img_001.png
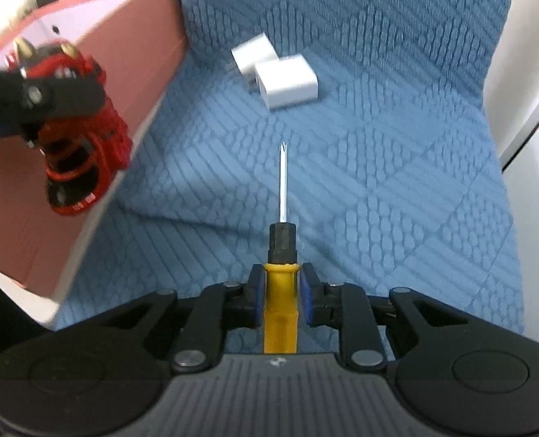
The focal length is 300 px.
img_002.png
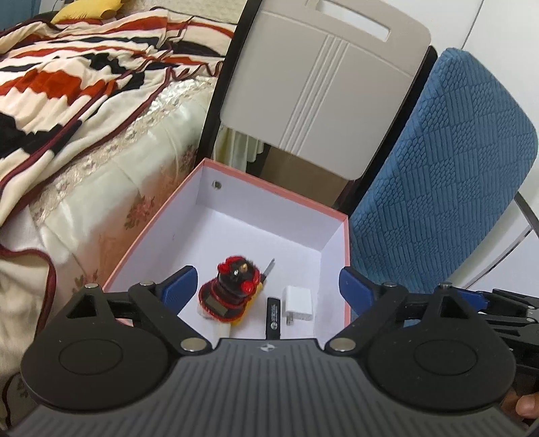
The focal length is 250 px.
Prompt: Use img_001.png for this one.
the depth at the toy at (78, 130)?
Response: 12.0 centimetres.

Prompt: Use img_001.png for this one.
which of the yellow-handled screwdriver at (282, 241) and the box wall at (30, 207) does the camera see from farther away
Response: The box wall.

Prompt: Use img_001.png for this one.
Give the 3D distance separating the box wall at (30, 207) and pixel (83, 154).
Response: 10.0 centimetres.

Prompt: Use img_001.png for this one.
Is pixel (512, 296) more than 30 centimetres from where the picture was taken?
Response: No.

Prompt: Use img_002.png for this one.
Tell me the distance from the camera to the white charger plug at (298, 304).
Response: 41.9 centimetres.

